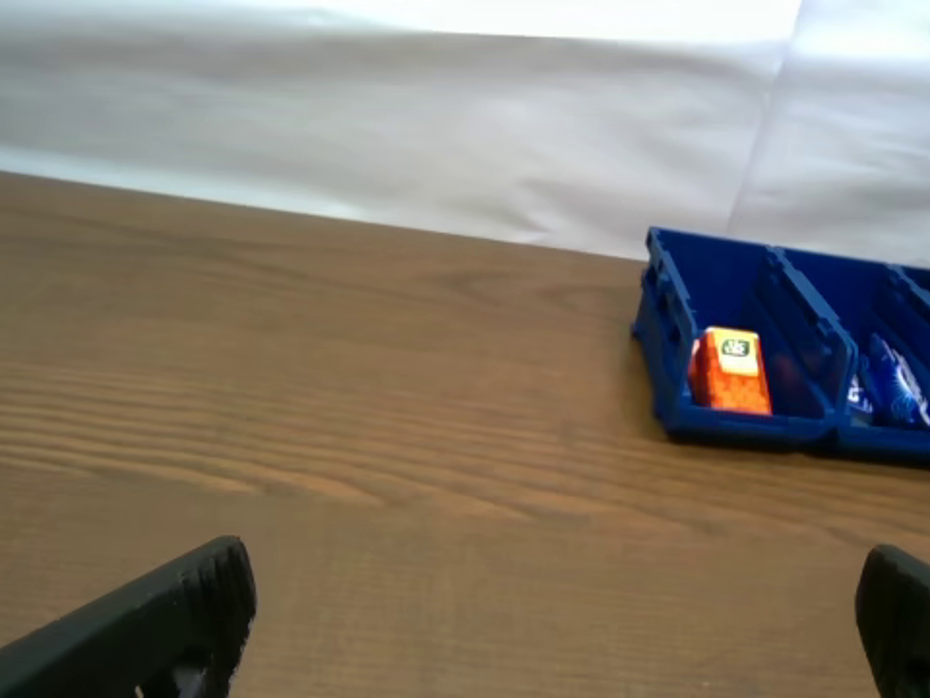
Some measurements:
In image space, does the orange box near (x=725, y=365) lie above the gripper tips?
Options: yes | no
yes

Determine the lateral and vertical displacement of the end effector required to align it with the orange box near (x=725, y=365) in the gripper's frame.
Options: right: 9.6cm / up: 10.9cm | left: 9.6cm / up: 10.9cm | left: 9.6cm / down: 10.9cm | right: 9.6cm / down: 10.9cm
right: 9.6cm / down: 10.9cm

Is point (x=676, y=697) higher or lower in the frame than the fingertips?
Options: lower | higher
lower

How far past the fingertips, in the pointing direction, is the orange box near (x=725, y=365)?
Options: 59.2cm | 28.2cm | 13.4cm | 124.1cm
28.2cm

